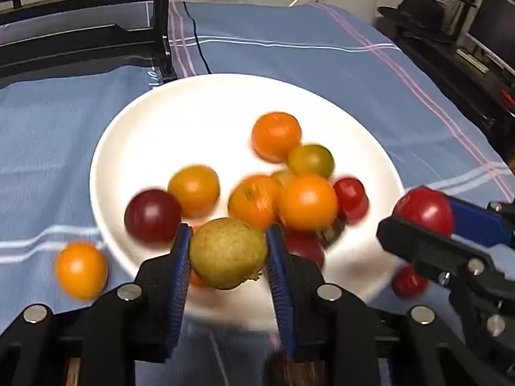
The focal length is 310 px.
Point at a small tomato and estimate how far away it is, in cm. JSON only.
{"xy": [408, 281], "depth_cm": 19.4}
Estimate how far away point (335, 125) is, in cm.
30.9
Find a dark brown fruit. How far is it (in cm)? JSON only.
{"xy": [294, 379], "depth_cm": 14.4}
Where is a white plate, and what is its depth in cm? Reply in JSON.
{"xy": [182, 107], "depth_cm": 30.1}
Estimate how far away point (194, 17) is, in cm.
50.2
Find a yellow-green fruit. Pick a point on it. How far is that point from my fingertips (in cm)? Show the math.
Where the fingertips would meet: pixel (227, 237), depth ≈ 13.1 cm
Yellow-green fruit: pixel (229, 253), depth ≈ 10.2 cm
Ahead = object depth - fingertip depth = 10.2 - 13.1 = -2.9 cm
Right of the fingertips ≈ 0.1 cm
Down from the fingertips ≈ -0.2 cm
Distance = sqrt(ahead^2 + right^2 + down^2) = sqrt((-2.9)^2 + 0.1^2 + (-0.2)^2) = 2.9 cm
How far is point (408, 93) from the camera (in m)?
0.418
